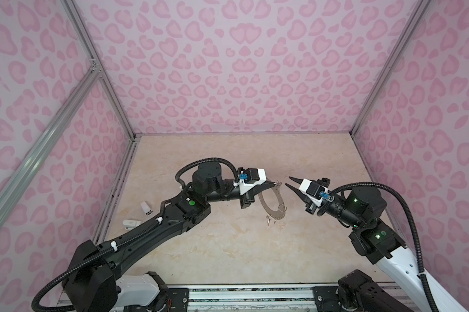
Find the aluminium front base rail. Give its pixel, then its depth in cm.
(275, 300), 76.3 cm
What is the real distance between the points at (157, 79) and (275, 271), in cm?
90.7
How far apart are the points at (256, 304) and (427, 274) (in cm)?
48.3
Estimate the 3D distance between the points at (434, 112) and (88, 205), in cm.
130.9
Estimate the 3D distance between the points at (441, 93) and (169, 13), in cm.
96.8
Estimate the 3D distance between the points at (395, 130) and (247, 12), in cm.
76.5
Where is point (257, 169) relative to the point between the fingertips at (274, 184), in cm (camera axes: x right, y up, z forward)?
-5.9, 4.9, -9.6
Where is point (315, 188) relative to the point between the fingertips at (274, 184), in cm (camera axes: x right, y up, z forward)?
7.0, 0.8, -12.6
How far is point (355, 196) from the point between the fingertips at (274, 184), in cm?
20.8
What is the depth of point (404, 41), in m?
0.870
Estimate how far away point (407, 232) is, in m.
0.927
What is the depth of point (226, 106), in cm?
114.1
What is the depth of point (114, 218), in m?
0.947
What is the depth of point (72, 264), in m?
0.431
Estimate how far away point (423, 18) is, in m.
0.807
